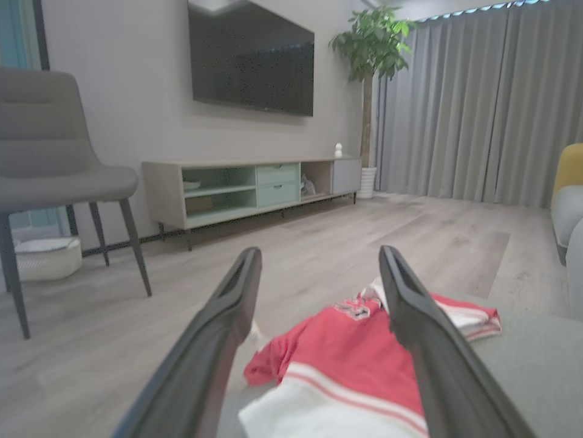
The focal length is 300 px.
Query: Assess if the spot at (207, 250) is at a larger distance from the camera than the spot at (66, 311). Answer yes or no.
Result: yes
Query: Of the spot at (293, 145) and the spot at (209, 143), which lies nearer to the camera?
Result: the spot at (209, 143)
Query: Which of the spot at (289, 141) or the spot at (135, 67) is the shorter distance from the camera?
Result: the spot at (135, 67)
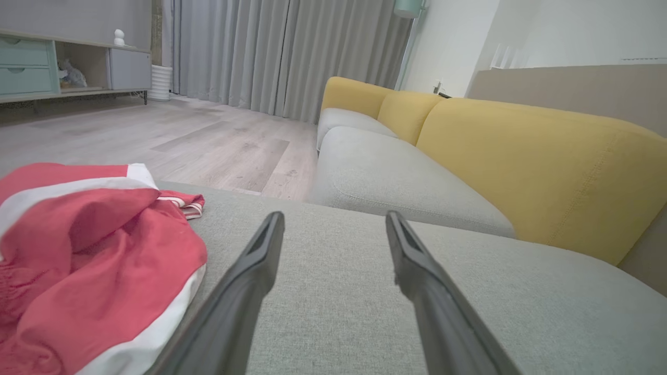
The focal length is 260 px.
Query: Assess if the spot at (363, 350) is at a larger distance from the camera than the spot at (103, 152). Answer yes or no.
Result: no
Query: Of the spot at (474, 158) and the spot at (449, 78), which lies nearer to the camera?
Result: the spot at (474, 158)
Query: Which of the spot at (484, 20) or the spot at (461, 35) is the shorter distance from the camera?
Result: the spot at (484, 20)
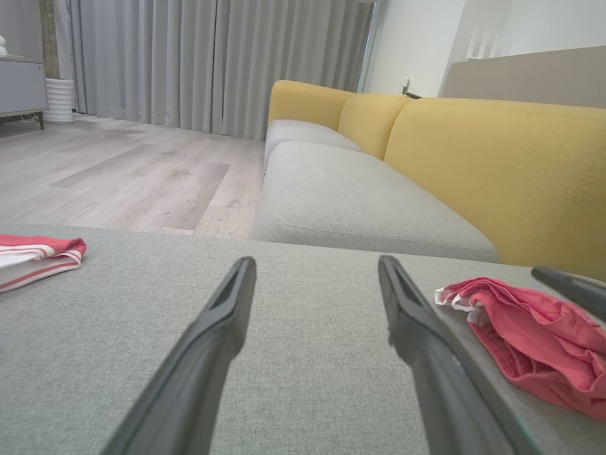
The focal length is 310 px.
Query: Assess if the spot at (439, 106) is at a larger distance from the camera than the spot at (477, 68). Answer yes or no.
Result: no
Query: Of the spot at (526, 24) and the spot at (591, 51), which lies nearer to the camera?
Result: the spot at (591, 51)
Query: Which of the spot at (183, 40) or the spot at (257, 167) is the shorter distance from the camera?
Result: the spot at (257, 167)
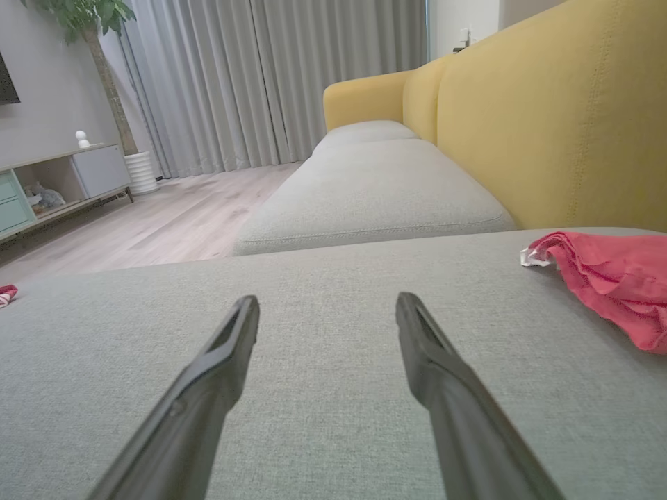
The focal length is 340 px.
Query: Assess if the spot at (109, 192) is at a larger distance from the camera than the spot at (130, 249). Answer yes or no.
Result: yes
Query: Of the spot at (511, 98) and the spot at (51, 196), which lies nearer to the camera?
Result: the spot at (511, 98)
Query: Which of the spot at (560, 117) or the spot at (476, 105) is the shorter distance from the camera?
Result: the spot at (560, 117)
